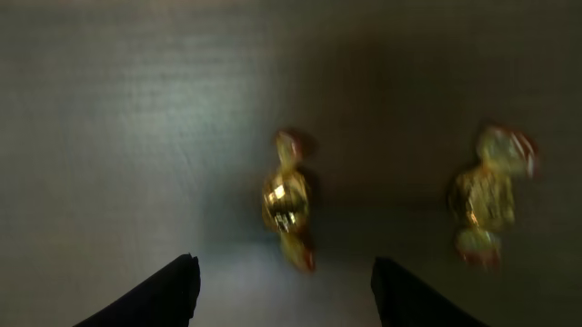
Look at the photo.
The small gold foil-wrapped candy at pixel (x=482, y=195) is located 8.0 centimetres from the end effector's fingertips.
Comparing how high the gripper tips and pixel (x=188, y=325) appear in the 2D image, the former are higher.
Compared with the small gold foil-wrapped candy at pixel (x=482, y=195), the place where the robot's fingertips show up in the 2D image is lower.
